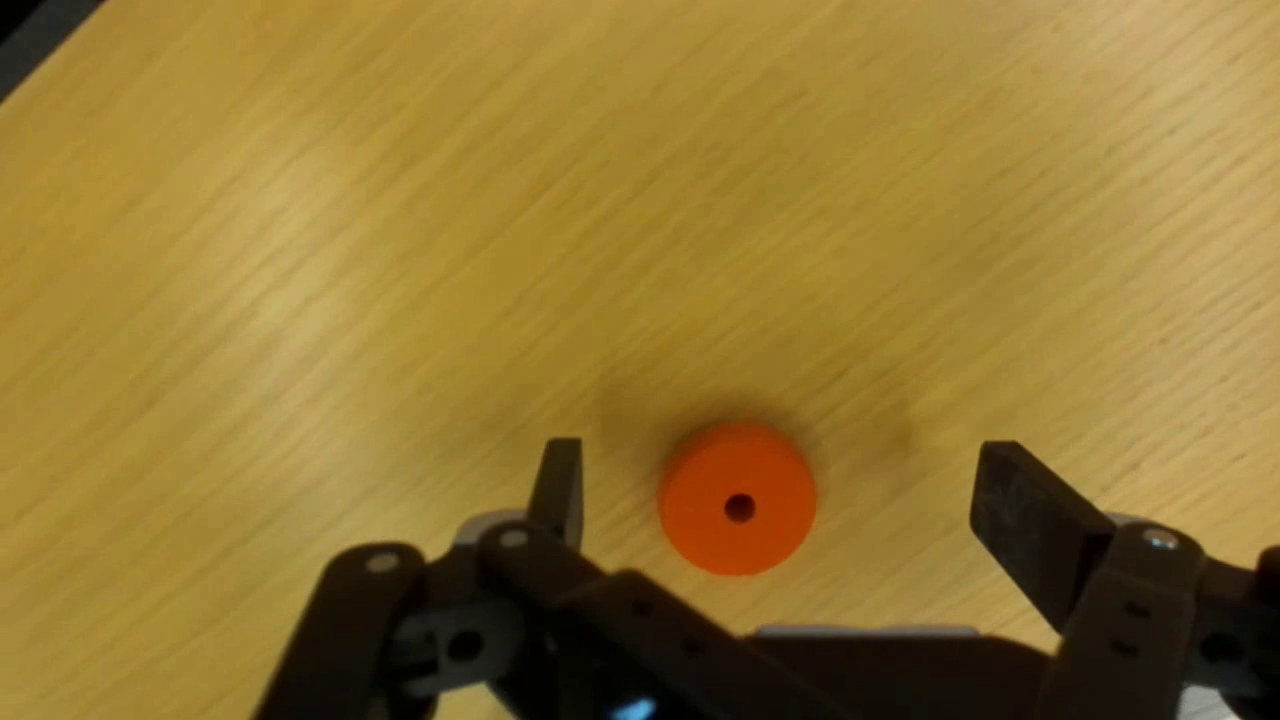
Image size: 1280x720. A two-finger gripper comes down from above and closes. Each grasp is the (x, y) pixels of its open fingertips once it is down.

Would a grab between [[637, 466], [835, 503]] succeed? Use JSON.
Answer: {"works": true}

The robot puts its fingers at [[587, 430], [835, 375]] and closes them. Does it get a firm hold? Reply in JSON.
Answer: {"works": false, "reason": "slips"}

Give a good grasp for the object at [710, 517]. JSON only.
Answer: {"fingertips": [[617, 524], [855, 462]]}

